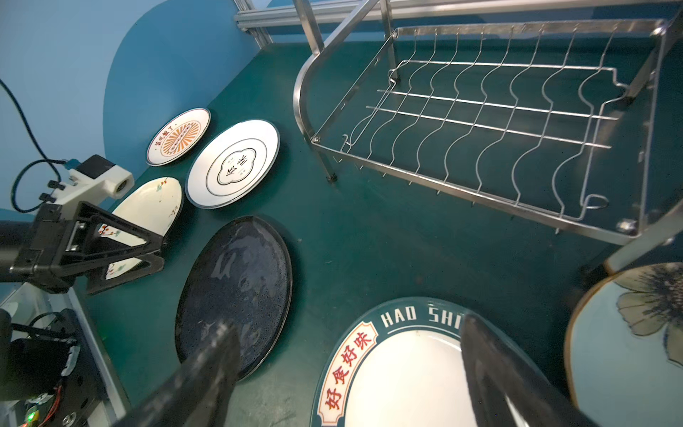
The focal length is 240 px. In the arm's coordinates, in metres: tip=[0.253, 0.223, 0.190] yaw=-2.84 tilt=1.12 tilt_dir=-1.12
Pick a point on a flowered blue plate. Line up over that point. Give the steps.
Flowered blue plate: pixel (624, 332)
Spot straight below the gripper: (396, 366)
Offset right in the picture ≈ 0.184 m
Offset up in the picture ≈ 0.018 m
Picture right, in the arm's axes = (cos(yaw), sin(yaw)) = (cos(-2.84), sin(-2.84)) = (-0.955, -0.297)
Picture up, in the arm's axes = (-sin(yaw), cos(yaw)) = (0.297, -0.955)
Move = offset right · picture right + offset up · picture up = 0.184 · (-0.955, -0.297) + 0.018 · (0.297, -0.955) = (-0.170, -0.072) m
Goal = tip + move = (0.253, 0.223) + (-0.170, -0.072) = (0.083, 0.151) m
Distance to move = √((-0.170)² + (-0.072)²) = 0.185 m
Lined up before the move (within 0.02 m)? 0.185 ≥ 0.02, so no
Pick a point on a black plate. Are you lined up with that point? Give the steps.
Black plate: pixel (238, 285)
Spot straight below the gripper: (396, 366)
Offset right in the picture ≈ -0.209 m
Offset up in the picture ≈ 0.091 m
Picture right, in the arm's axes = (cos(yaw), sin(yaw)) = (cos(-2.84), sin(-2.84)) = (-0.955, -0.297)
Picture up, in the arm's axes = (-sin(yaw), cos(yaw)) = (0.297, -0.955)
Move = offset right · picture right + offset up · picture up = -0.209 · (-0.955, -0.297) + 0.091 · (0.297, -0.955) = (0.227, -0.025) m
Goal = tip + move = (0.253, 0.223) + (0.227, -0.025) = (0.480, 0.198) m
Distance to move = √(0.227² + (-0.025)²) = 0.228 m
Lined up (within 0.02 m)? 0.228 ≥ 0.02, so no
